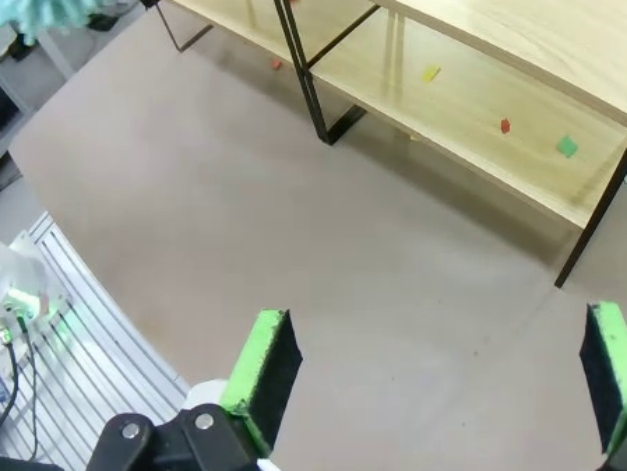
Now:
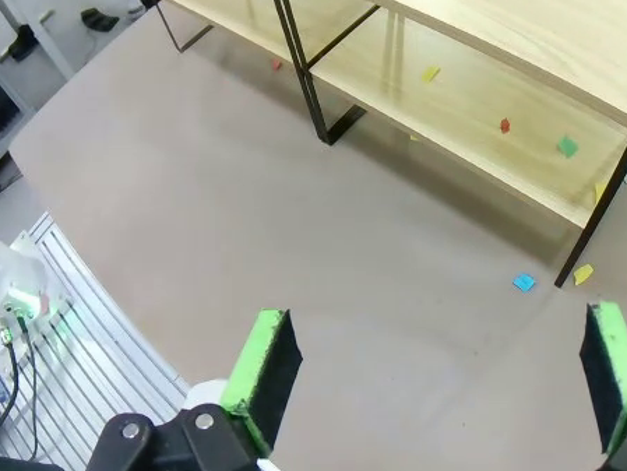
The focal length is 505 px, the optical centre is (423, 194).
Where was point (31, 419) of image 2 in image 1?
[31, 419]
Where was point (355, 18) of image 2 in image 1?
[355, 18]
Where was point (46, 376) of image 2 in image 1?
[46, 376]
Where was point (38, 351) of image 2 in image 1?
[38, 351]
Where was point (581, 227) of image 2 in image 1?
[581, 227]
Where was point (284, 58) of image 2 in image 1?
[284, 57]
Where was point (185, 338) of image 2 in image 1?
[184, 339]
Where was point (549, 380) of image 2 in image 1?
[549, 381]
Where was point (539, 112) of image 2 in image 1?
[540, 112]
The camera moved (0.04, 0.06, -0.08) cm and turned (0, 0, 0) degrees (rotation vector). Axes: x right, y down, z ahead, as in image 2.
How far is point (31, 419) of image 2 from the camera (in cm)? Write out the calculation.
In image 1: (31, 419)
Lens distortion: too large to triangulate
Estimated depth ≈ 66.1 cm
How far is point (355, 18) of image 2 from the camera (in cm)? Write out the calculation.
In image 1: (355, 18)
Lens distortion: too large to triangulate
Estimated depth ≈ 67.6 cm
